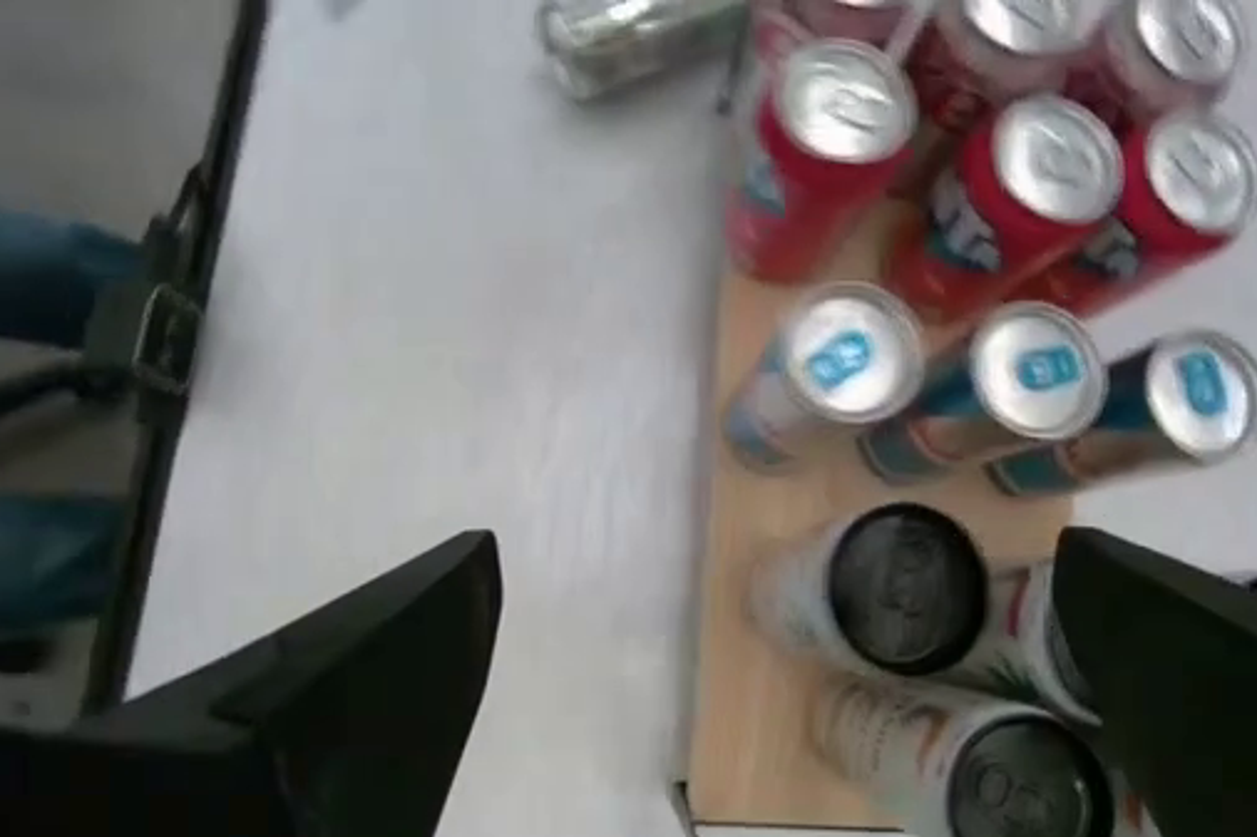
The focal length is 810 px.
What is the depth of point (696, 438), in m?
0.447
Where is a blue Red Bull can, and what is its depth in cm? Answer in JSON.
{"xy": [1183, 418], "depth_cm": 28.7}
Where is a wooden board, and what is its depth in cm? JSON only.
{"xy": [763, 783], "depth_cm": 37.5}
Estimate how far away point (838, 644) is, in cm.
24.9
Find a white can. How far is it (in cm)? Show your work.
Position in the image: (967, 761)
Endpoints: (917, 834), (1019, 703)
Size in the image = √((1019 − 917)² + (834 − 703)²) = 166 px
Actual size ≈ 5.4 cm
Distance = focal length × actual size / size in the image = 810 × 5.4 / 166 = 26.3 cm
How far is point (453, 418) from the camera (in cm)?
43.3
